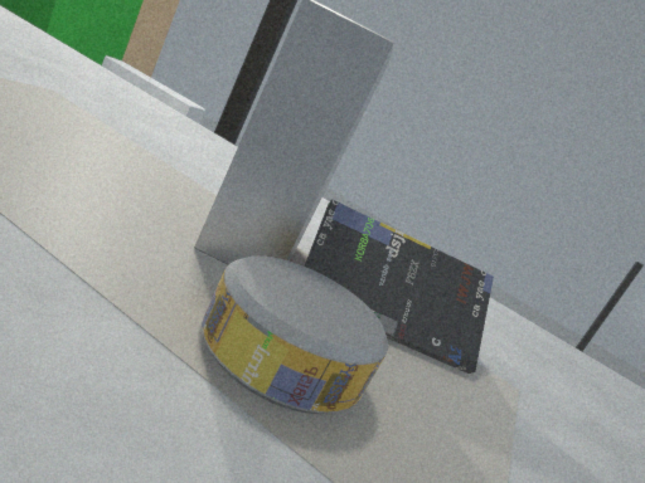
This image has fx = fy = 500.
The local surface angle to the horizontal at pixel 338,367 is 89 deg.
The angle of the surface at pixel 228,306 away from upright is 0 deg.
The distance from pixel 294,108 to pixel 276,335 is 14.8 centimetres.
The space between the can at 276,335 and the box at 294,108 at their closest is 3.6 centimetres.
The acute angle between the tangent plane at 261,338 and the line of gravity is 0 deg.
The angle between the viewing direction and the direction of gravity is 75 deg.
